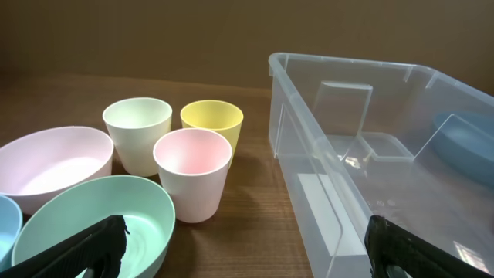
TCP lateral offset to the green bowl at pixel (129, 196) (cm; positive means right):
-12.4
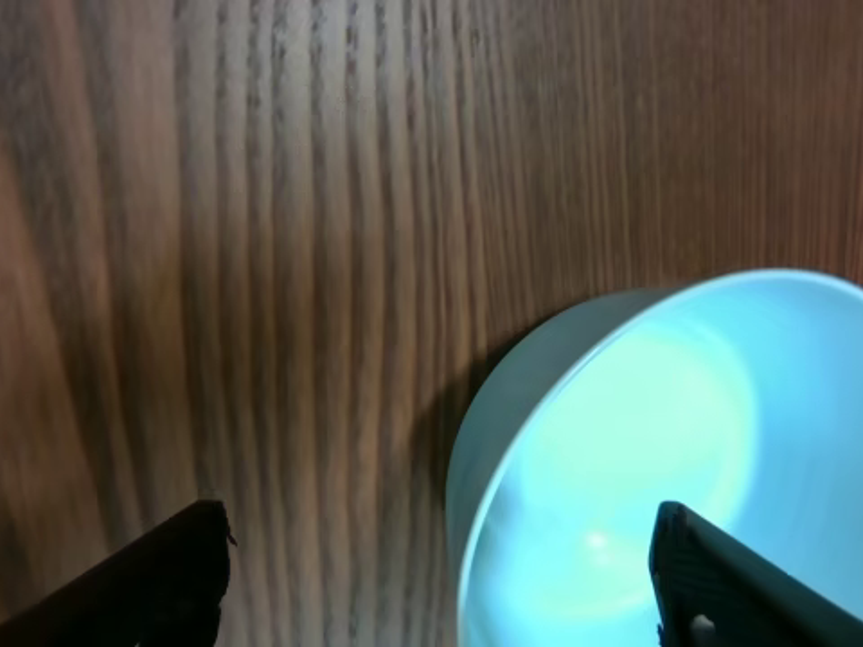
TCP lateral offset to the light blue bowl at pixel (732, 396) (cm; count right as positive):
+8.4
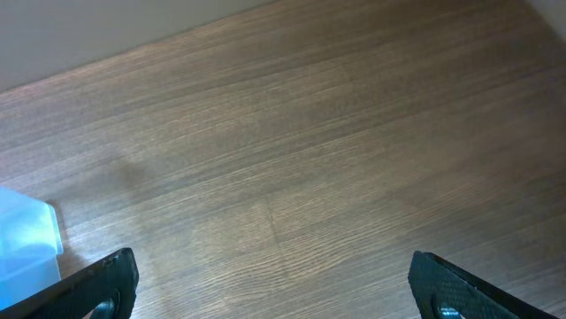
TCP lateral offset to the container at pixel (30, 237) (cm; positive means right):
-27.4
